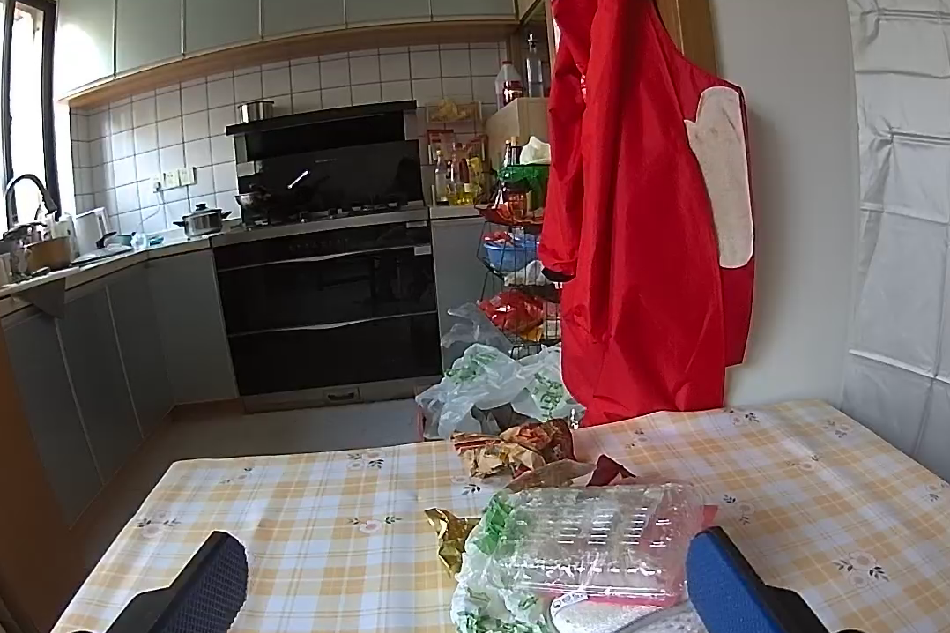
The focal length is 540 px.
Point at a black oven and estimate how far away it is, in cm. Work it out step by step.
Pixel: (330, 310)
Endpoints: (320, 231), (343, 397)
Apparent span = √((343 - 320)² + (397 - 231)²) = 168 px
Actual span ≈ 70.7 cm
Distance from the camera = focal length · actual span / apparent span = 540 · 70.7 / 168 = 227.2 cm
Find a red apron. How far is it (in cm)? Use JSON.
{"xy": [653, 314], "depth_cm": 80.9}
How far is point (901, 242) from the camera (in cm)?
72.8
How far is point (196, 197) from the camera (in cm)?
243.3
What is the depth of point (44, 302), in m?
1.23
